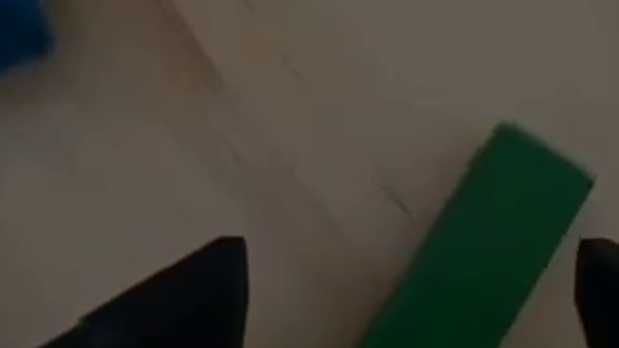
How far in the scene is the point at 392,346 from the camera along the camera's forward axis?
0.14 metres

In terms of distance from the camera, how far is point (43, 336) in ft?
0.51

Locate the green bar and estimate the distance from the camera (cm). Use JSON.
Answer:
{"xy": [455, 298], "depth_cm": 14.4}

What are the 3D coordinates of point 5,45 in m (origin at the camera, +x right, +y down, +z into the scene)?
(-0.068, -0.029, 0.155)

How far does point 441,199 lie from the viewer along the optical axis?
158mm

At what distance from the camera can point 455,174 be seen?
0.523 feet

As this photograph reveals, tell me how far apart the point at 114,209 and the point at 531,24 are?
110 millimetres

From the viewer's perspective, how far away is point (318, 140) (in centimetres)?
16.2

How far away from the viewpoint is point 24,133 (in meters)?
0.16

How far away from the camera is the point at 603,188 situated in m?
0.16

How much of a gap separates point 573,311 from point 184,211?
0.300 feet

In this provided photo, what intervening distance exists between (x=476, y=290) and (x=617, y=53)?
0.07 meters

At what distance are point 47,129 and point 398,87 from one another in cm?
8.4

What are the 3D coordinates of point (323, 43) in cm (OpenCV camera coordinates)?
(0.4, -3.2, 16.7)

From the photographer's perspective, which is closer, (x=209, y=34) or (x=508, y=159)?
(x=508, y=159)

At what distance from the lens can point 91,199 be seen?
16.1 centimetres
